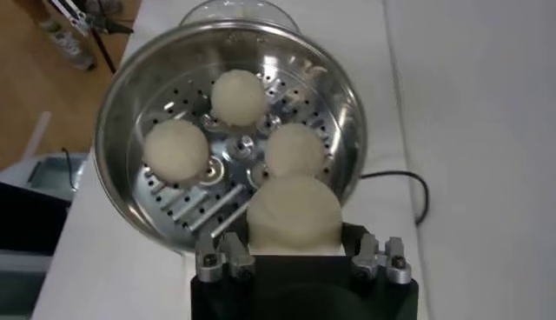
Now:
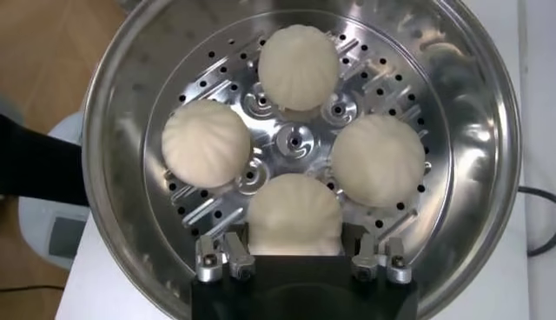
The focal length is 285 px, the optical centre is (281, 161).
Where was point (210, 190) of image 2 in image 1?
[181, 183]
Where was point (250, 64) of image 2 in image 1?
[205, 97]
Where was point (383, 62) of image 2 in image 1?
[296, 92]
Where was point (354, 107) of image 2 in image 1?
[278, 120]
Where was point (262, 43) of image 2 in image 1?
[213, 82]
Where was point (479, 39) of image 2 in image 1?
[342, 76]
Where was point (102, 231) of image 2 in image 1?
[112, 202]
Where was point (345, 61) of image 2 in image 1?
[270, 93]
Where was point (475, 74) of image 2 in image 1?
[343, 95]
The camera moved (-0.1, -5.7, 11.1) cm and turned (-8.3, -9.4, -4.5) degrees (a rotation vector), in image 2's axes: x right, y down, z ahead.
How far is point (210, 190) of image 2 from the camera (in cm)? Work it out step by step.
In image 1: (181, 183)
Lens distortion: small
Corrected for the turn = (181, 183) rotated by (8.3, 9.4, 4.5) degrees = (231, 136)
Parallax in y = 136 − 190 = -54 px
Pixels from centre = 136 − 161 = -25 px
Depth = (focal length × move down − pixels from centre × move ahead) / parallax = (285 × (-5.7) − (-25) × 11.1) / (-54) = (-1624.5 − (-277.5)) / (-54) = -1347 / (-54) = 24.9 cm
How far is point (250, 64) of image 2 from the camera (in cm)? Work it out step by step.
In image 1: (205, 97)
Lens distortion: small
Corrected for the turn = (205, 97) rotated by (8.3, 9.4, 4.5) degrees = (258, 50)
Parallax in y = 50 − 64 = -14 px
Pixels from centre = 50 − 161 = -111 px
Depth = (focal length × move down − pixels from centre × move ahead) / parallax = (285 × (-5.7) − (-111) × 11.1) / (-14) = (-1624.5 − (-1232.1)) / (-14) = -392.4 / (-14) = 28.0 cm
